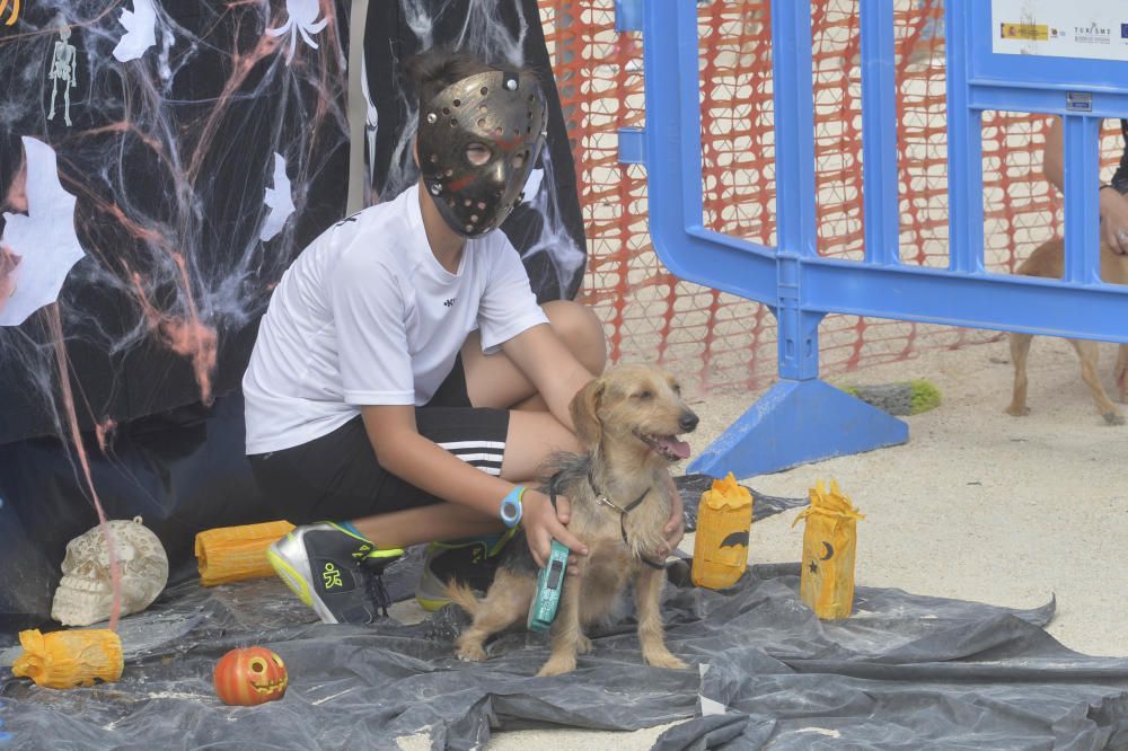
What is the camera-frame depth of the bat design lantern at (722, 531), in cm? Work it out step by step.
Opposite edges: (730, 473), (715, 590)
True size across the view ~ 33.9 cm
Apparent size = sqrt((730 - 715)**2 + (590 - 473)**2) = 118 px
Focal length ~ 3170 px
Distance from the camera = focal length * true size / apparent size = 3170 * 33.9 / 118 = 910.7 cm
